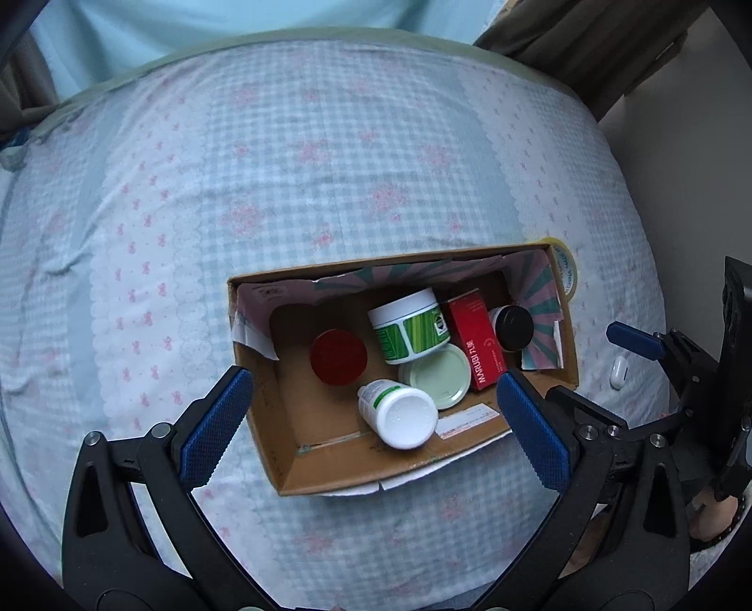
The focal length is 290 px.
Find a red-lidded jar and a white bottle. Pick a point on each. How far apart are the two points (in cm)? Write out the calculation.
Red-lidded jar: pixel (339, 357), depth: about 25.7 cm
White bottle: pixel (400, 413), depth: about 19.9 cm
Difference in the image plane: about 5.9 cm
Depth difference = 25.7 - 19.9 = 5.8 cm
Total distance = sqrt(difference in the image plane^2 + depth difference^2) = sqrt(5.9^2 + 5.8^2) = 8.3 cm
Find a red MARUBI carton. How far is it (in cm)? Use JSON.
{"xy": [475, 343], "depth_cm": 29.2}
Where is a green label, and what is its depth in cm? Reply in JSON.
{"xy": [409, 329], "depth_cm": 25.2}
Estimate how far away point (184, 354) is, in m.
0.258
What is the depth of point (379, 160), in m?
0.349
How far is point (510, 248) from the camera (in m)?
0.261
